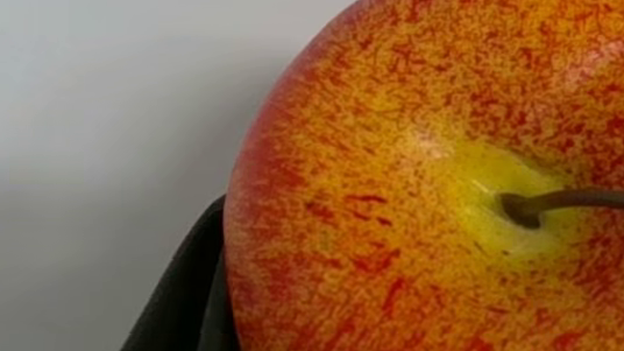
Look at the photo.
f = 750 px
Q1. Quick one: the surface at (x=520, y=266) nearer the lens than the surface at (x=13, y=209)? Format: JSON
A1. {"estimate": true}

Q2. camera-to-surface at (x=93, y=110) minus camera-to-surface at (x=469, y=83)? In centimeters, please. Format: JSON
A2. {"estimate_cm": 8.9}

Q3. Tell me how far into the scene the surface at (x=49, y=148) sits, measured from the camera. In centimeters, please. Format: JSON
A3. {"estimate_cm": 17.4}

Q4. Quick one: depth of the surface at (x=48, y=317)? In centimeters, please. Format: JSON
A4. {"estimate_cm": 16.2}

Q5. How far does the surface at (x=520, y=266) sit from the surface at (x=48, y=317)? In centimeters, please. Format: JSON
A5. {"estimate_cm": 11.4}

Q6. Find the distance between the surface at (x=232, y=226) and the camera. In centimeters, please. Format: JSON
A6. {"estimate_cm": 8.9}

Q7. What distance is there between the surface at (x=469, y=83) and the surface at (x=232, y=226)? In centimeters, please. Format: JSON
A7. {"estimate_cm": 3.2}

